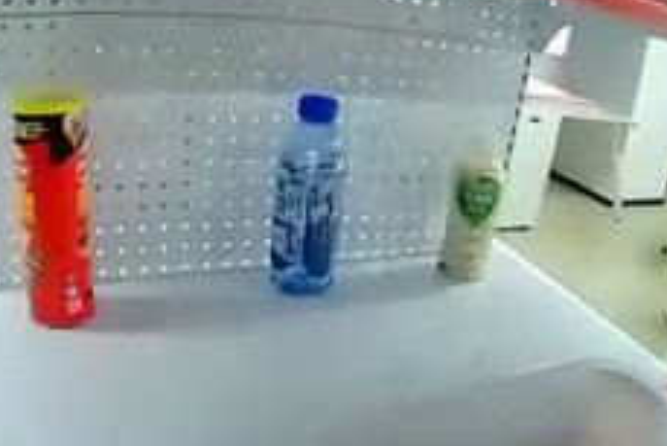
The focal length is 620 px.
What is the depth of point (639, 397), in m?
0.46
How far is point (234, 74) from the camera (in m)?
0.62
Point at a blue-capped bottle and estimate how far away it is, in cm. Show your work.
Pixel: (310, 167)
Opposite edges: (300, 293), (314, 93)
Size in the image = sqrt((314 - 300)^2 + (293 - 93)^2) = 200 px
Physical size: about 20.9 cm
Distance = focal length * physical size / size in the image = 620 * 20.9 / 200 = 64.8 cm
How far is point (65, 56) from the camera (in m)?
0.53
